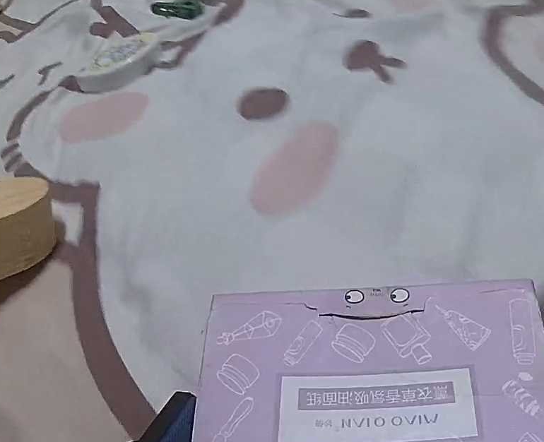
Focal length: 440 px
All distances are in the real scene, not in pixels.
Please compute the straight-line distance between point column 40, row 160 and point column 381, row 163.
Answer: 7 in.
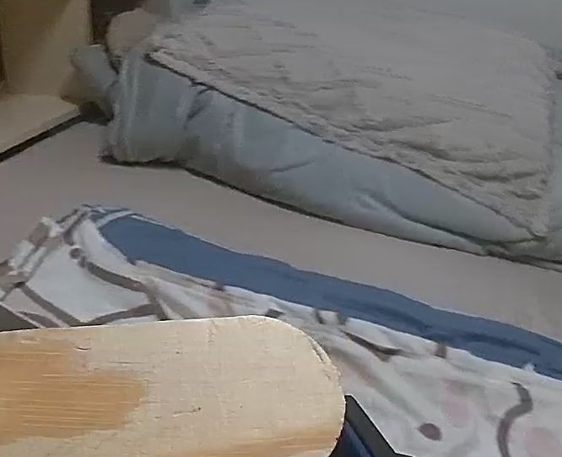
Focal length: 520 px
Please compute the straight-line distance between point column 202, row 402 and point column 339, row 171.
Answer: 28 in.
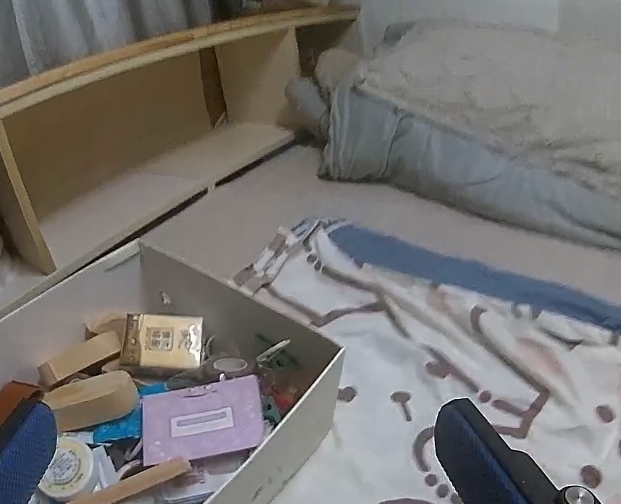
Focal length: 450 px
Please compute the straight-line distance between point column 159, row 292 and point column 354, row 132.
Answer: 19 in.
